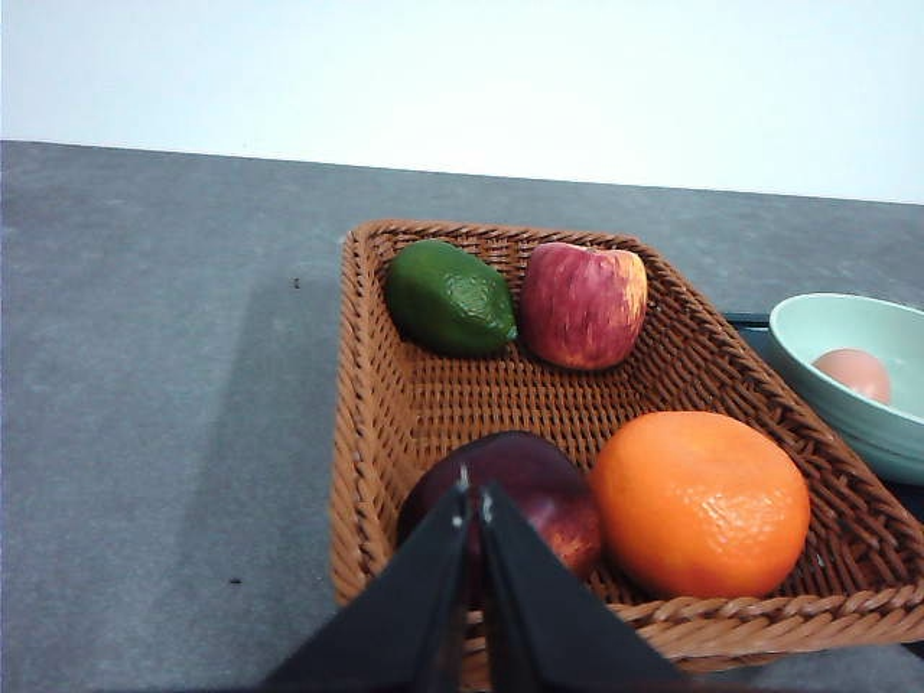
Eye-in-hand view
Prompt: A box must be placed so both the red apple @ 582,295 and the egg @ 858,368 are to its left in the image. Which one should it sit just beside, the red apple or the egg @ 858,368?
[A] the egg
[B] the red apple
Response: [A]

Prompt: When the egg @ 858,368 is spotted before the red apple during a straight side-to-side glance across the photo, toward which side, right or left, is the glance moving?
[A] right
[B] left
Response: [B]

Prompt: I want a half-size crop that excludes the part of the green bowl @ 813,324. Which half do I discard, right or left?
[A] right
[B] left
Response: [A]

